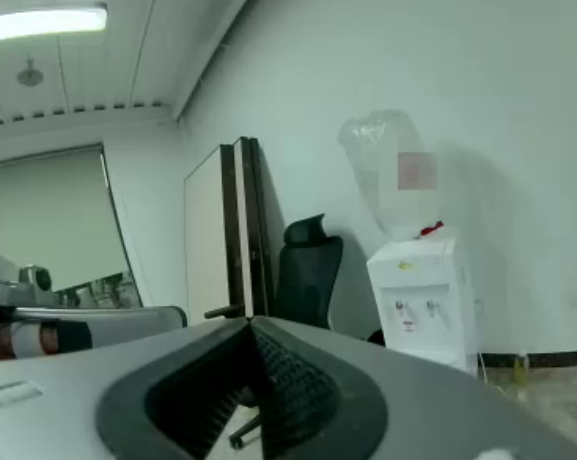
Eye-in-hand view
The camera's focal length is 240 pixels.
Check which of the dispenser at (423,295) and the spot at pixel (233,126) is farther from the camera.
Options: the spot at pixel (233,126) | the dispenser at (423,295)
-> the spot at pixel (233,126)
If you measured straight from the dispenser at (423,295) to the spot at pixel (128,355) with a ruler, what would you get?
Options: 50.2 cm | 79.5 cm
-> 79.5 cm
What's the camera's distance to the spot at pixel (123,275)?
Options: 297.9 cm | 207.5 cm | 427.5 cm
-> 207.5 cm
